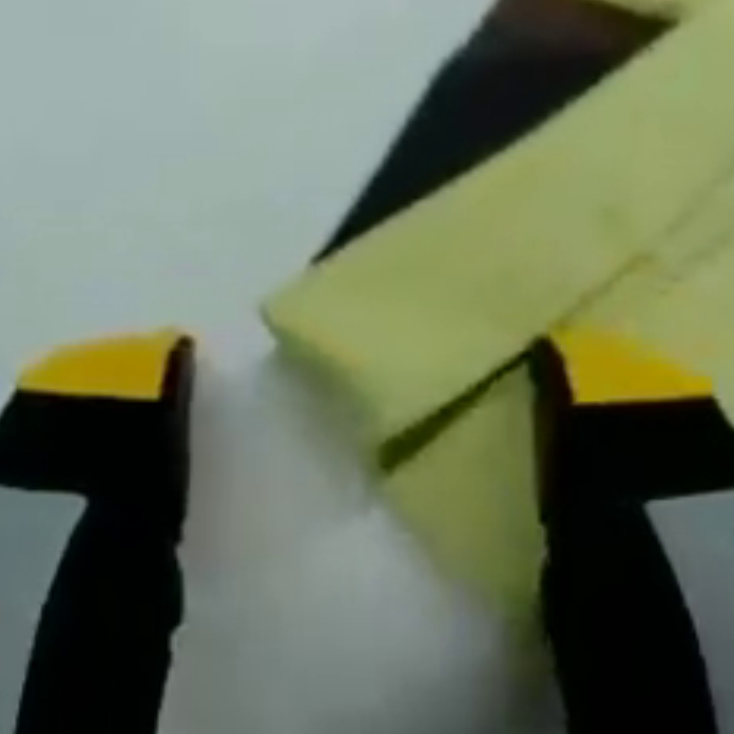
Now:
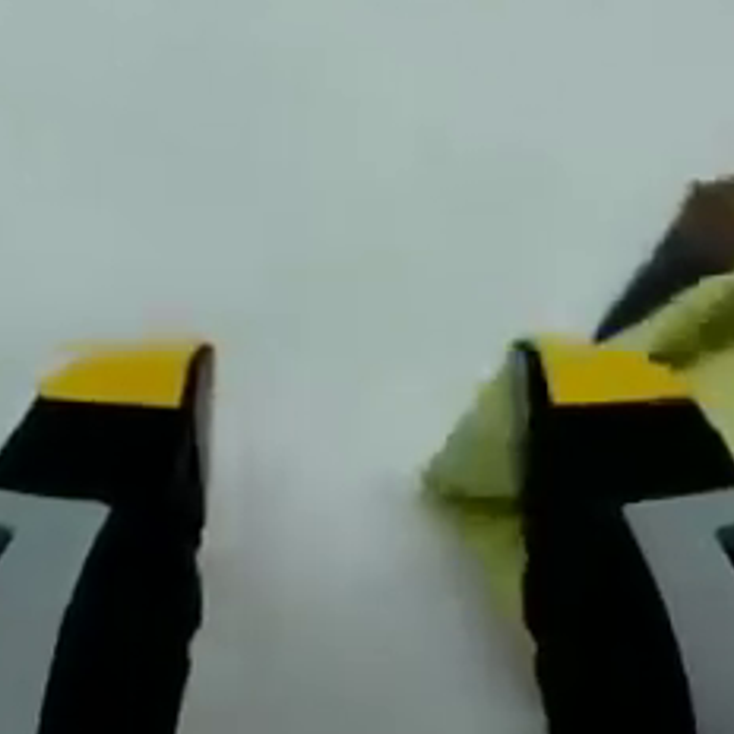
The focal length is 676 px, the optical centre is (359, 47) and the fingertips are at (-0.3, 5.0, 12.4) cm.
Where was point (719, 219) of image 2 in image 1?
[541, 1]
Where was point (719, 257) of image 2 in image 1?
[550, 44]
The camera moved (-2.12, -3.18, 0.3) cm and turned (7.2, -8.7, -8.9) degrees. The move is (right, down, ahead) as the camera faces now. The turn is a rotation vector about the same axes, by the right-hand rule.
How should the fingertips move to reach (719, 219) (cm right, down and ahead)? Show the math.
In image 1: (541, 1)
Lens distortion: too large to triangulate
Estimated depth ≈ 18.9 cm
Right of the camera ≈ 11.5 cm
Down from the camera ≈ 5.5 cm
Offset = (right, down, depth) - fingertips = (11.5, 5.5, 18.9) - (-0.3, 5.0, 12.4) = (11.8, 0.5, 6.5) cm
Between the fingers? no
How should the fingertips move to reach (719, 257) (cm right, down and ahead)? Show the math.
In image 1: (550, 44)
Lens distortion: too large to triangulate
Estimated depth ≈ 17.8 cm
Right of the camera ≈ 11.0 cm
Down from the camera ≈ 6.4 cm
Offset = (right, down, depth) - fingertips = (11.0, 6.4, 17.8) - (-0.3, 5.0, 12.4) = (11.3, 1.4, 5.4) cm
Between the fingers? no
